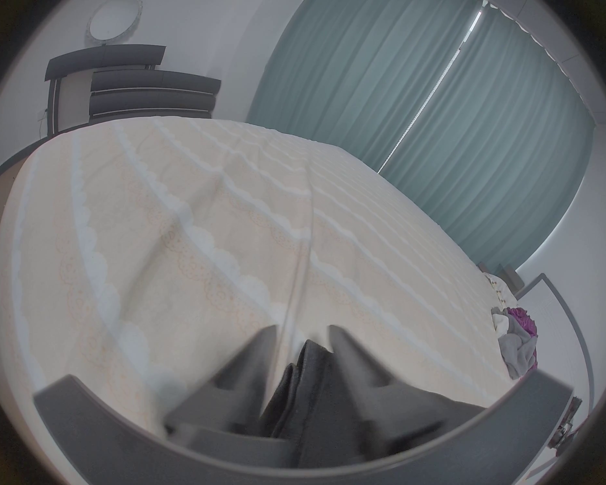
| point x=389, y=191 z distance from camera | 73.0 centimetres |
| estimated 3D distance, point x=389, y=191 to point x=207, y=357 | 86.1 centimetres |
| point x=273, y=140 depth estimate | 41.8 centimetres |
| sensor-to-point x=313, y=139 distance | 148.2 centimetres |
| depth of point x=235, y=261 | 12.1 centimetres |
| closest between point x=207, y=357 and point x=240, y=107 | Point x=207, y=357 |
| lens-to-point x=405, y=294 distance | 19.8 centimetres |
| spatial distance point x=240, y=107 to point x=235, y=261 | 221.0 centimetres |
